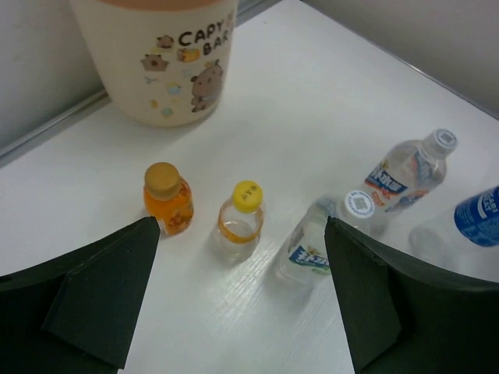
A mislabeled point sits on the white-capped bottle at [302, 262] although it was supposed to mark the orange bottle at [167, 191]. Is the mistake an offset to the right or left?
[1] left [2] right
2
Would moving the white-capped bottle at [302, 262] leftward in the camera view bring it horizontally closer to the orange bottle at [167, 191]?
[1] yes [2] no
1
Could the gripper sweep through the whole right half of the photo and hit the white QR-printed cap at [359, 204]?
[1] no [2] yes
2
